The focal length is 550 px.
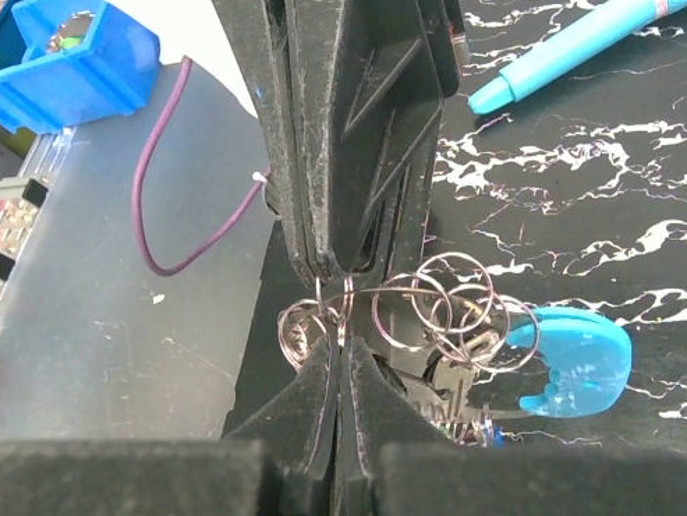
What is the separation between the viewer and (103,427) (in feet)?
1.685

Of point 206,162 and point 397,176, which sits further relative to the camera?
point 206,162

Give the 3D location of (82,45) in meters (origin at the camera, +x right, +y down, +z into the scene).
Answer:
(-0.305, -0.248, 0.644)

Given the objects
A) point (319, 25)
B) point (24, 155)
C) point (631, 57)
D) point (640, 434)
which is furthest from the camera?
point (24, 155)

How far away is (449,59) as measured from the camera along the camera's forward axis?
17.3 cm

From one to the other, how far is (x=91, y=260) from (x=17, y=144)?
5.634ft

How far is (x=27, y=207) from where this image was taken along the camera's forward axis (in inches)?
28.61

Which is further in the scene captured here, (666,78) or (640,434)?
(666,78)

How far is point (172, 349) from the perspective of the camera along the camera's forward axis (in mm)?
524

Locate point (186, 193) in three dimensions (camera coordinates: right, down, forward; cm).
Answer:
(-17.8, -7.3, 62.2)

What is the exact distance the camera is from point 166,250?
0.591 meters

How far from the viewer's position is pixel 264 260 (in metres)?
0.529

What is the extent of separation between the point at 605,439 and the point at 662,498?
36.6 cm

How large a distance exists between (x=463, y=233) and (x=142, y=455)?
0.441 meters

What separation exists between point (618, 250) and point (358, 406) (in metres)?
0.369

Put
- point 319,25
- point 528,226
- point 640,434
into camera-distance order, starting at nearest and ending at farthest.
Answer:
point 319,25, point 640,434, point 528,226

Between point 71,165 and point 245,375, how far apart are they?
454 millimetres

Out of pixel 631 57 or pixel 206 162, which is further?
pixel 206 162

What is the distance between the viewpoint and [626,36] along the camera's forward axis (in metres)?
0.485

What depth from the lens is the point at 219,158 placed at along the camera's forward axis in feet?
2.052

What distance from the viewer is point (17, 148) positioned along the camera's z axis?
202.7 cm

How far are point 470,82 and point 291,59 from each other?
17.05 inches

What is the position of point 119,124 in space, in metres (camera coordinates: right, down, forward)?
(-0.304, -0.180, 0.744)
